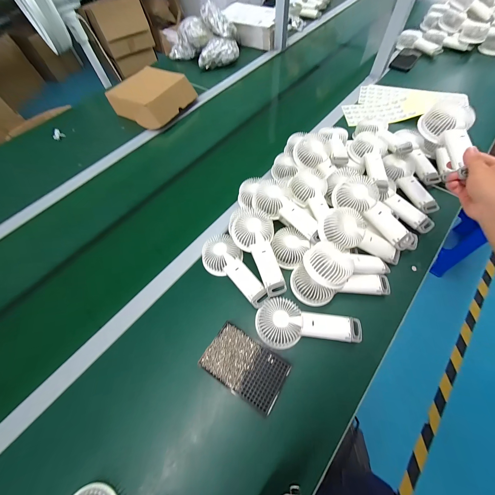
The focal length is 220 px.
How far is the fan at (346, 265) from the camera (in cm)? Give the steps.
Endpoints: (310, 248), (388, 273)
True size ≈ 15.5 cm
Size in pixels = √((388 - 310)² + (273 - 248)²) = 82 px
Depth = focal length · true size / size in pixels = 220 · 15.5 / 82 = 41.6 cm
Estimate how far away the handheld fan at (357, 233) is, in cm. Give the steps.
Endpoints: (318, 225), (399, 252)
True size ≈ 17.5 cm
Size in pixels = √((399 - 318)² + (252 - 225)²) = 85 px
Depth = focal length · true size / size in pixels = 220 · 17.5 / 85 = 45.3 cm
